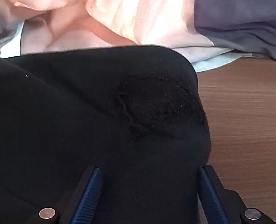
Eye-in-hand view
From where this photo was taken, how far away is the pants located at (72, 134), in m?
0.129
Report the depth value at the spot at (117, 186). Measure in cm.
11.2
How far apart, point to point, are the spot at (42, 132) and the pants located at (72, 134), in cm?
1.9
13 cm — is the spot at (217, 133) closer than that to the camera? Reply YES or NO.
NO
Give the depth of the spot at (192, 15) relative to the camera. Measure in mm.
358
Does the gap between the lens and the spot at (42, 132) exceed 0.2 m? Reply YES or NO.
NO
